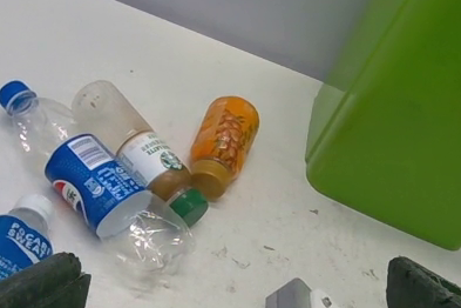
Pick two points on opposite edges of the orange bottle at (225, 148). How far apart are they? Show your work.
True size ≈ 5.5 cm
Endpoints: (197, 136), (246, 157)
Size in the image = √((246 − 197)² + (157 − 136)²) = 53 px
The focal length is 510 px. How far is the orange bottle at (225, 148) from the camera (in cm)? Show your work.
Depth = focal length × true size / size in the image = 510 × 5.5 / 53 = 52.9 cm
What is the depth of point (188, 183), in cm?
47.9
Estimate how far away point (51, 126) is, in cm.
45.4
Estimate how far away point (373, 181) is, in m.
0.58
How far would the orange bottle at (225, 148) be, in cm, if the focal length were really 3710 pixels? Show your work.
Depth = focal length × true size / size in the image = 3710 × 5.5 / 53 = 385.0 cm
